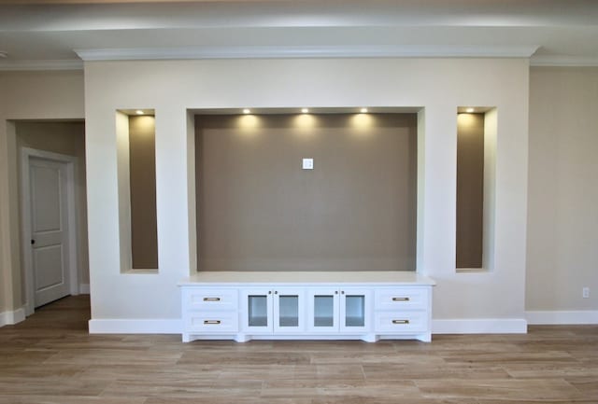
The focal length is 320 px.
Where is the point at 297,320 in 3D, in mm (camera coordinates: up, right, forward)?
(-1155, -14, 3098)

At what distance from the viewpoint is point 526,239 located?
340 centimetres

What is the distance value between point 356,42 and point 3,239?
439 centimetres

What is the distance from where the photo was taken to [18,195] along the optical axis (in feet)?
12.3

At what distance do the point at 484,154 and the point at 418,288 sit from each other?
1.65m

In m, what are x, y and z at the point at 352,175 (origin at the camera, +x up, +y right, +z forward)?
(0.29, 0.59, 3.50)

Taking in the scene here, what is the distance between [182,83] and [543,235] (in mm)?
4179

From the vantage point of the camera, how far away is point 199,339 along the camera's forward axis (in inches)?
124

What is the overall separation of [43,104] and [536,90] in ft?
17.9

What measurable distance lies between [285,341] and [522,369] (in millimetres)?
2036

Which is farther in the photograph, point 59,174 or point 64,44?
point 59,174

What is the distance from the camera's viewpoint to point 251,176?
3523mm

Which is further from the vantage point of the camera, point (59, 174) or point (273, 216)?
point (59, 174)

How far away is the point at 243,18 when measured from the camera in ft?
9.04

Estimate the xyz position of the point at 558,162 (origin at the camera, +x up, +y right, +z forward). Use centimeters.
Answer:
(43, 283, 347)

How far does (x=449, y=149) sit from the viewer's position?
3.23m

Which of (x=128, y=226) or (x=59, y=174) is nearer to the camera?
(x=128, y=226)

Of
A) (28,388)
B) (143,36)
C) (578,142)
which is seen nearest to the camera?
(28,388)

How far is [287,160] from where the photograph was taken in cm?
351

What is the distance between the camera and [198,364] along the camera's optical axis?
107 inches

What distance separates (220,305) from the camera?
3074 mm

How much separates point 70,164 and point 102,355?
2969mm

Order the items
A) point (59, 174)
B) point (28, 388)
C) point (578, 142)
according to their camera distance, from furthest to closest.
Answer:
point (59, 174), point (578, 142), point (28, 388)
